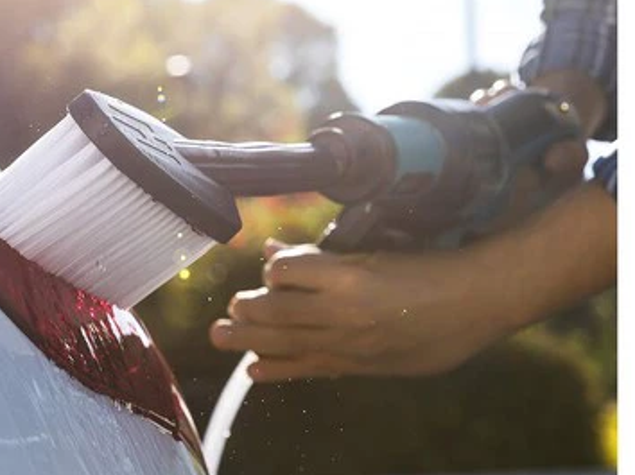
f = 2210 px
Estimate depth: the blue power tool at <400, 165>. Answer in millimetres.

About 1689 millimetres

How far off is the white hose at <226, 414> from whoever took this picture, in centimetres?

About 173.9 centimetres

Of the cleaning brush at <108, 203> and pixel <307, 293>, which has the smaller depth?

The cleaning brush at <108, 203>

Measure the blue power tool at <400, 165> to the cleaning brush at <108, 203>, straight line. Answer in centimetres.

About 51.8 centimetres

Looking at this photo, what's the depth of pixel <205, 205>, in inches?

About 47.9 inches

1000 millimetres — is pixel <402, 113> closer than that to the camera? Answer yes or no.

No

